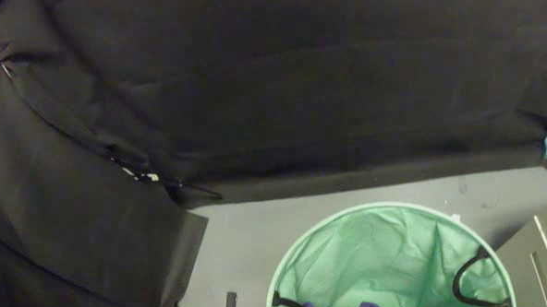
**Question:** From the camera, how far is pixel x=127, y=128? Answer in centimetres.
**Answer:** Around 77.8 cm

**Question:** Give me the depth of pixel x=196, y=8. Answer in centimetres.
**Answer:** Around 52.1 cm

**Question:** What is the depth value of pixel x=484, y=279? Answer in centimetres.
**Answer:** Around 33.4 cm

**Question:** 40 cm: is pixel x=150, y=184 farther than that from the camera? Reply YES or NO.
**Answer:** YES

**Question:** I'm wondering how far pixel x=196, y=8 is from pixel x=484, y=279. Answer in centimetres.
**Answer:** Around 76.9 cm

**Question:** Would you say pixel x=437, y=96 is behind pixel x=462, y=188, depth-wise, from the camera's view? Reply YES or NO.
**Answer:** NO

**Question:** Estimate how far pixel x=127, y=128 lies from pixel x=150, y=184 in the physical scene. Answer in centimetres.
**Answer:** Around 23.4 cm

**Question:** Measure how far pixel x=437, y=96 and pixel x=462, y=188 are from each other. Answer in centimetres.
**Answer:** Around 50.8 cm

